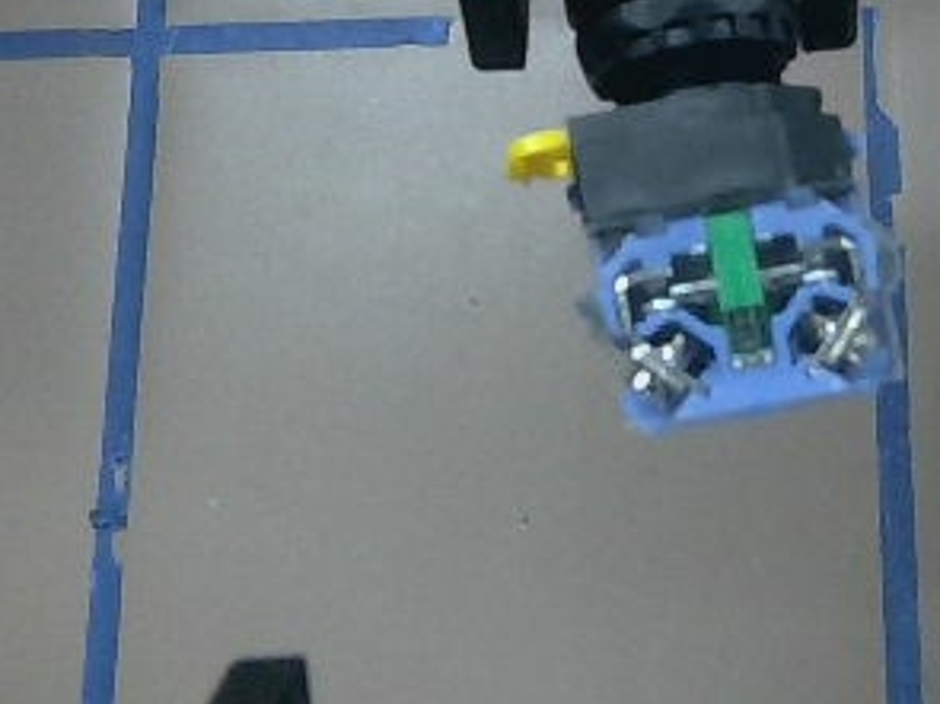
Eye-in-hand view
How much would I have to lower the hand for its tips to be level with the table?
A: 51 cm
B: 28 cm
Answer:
B: 28 cm
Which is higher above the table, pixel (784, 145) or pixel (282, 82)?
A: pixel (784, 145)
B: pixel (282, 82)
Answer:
A: pixel (784, 145)
